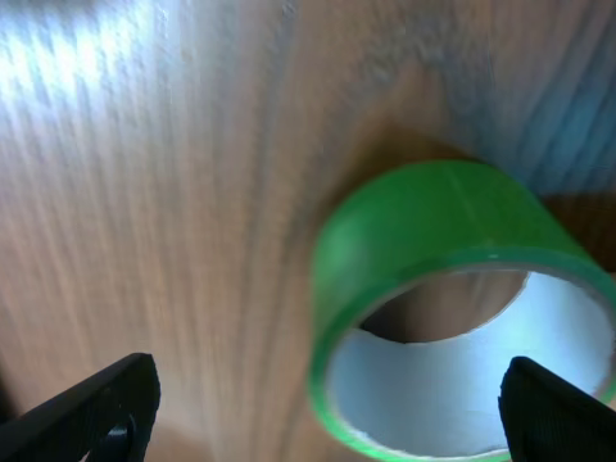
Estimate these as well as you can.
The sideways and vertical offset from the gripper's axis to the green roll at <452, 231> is 3.4 cm right and 2.5 cm up.
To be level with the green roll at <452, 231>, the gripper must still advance 2.6 cm.
